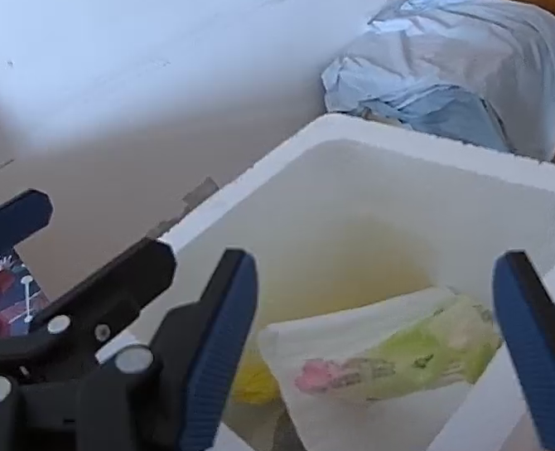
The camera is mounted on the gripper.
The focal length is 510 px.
Comparing how far point (2, 346) and point (456, 152) are from the camera, the nearer is point (2, 346).
Comparing how far point (419, 261) and point (30, 350) are from the camera, the nearer is point (30, 350).
Comparing how far point (436, 14) and point (435, 362) are from the camera, the nearer is point (435, 362).
The distance from the camera to point (516, 94) is 112.0 cm.
Going straight from point (30, 350) to point (516, 94) covers 124.4 cm.
The straight-line distance between point (2, 346) and point (456, 152) is 19.6 cm.
Measured point to point, point (435, 362) and point (419, 261) are 12.5 cm apart.
